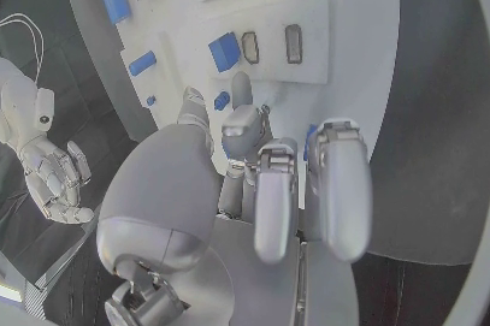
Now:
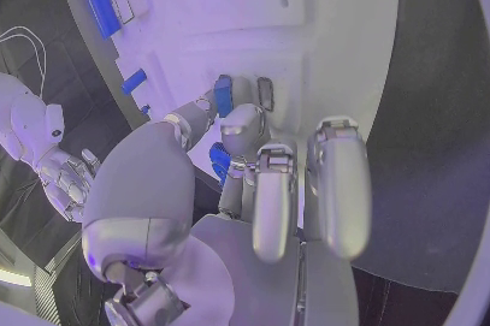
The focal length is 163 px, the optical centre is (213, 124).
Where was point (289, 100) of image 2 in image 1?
[318, 46]
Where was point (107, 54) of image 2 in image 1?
[111, 49]
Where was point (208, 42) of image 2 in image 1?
[231, 3]
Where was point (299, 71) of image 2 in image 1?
[326, 13]
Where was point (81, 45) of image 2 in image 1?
[81, 53]
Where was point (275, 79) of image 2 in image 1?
[303, 25]
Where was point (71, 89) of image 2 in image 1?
[69, 98]
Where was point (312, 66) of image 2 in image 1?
[336, 10]
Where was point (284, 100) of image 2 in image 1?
[312, 48]
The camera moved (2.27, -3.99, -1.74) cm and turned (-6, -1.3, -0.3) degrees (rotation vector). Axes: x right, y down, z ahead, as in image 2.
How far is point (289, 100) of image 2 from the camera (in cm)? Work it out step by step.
Match in image 1: (318, 46)
Lens distortion: too large to triangulate
Depth by eye: about 10.7 cm
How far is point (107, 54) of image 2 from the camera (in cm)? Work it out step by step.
Match in image 1: (111, 49)
Lens distortion: too large to triangulate
Depth by eye: about 37.4 cm
